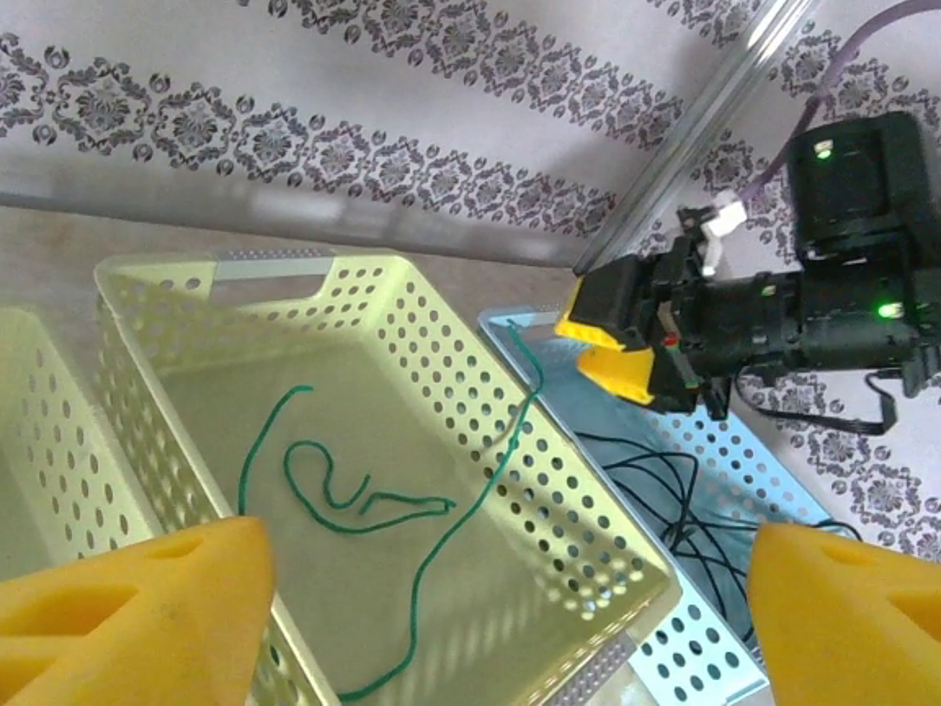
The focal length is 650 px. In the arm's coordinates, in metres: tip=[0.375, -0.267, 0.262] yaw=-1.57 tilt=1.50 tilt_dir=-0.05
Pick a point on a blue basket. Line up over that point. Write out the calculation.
Blue basket: pixel (696, 657)
Where the gripper would land: below the image
Error right in the image ≈ 0.233 m
Error up in the image ≈ 0.150 m
Image right, in the arm's axes = (cos(yaw), sin(yaw)) = (cos(-1.57), sin(-1.57)) = (0.001, -1.000)
Image up, in the arm's axes = (-sin(yaw), cos(yaw)) = (1.000, 0.001)
Move = error right × image right + error up × image up = 0.233 × (0.001, -1.000) + 0.150 × (1.000, 0.001) = (0.150, -0.233) m
Goal = tip + move = (0.375, -0.267) + (0.150, -0.233) = (0.525, -0.500) m
Length of the move = √(0.150² + (-0.233)²) = 0.277 m
Lined up before moving (within 0.02 m)? 0.277 ≥ 0.02, so no
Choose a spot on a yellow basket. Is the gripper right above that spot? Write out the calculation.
Yellow basket: pixel (551, 571)
Where the gripper would land: below the image
Error right in the image ≈ 0.164 m
Error up in the image ≈ 0.207 m
Image right, in the arm's axes = (cos(yaw), sin(yaw)) = (cos(-1.57), sin(-1.57)) = (0.001, -1.000)
Image up, in the arm's axes = (-sin(yaw), cos(yaw)) = (1.000, 0.001)
Move = error right × image right + error up × image up = 0.164 × (0.001, -1.000) + 0.207 × (1.000, 0.001) = (0.207, -0.164) m
Goal = tip + move = (0.375, -0.267) + (0.207, -0.164) = (0.582, -0.431) m
Length of the move = √(0.207² + (-0.164)²) = 0.264 m
Lined up (within 0.02 m)? 0.264 ≥ 0.02, so no
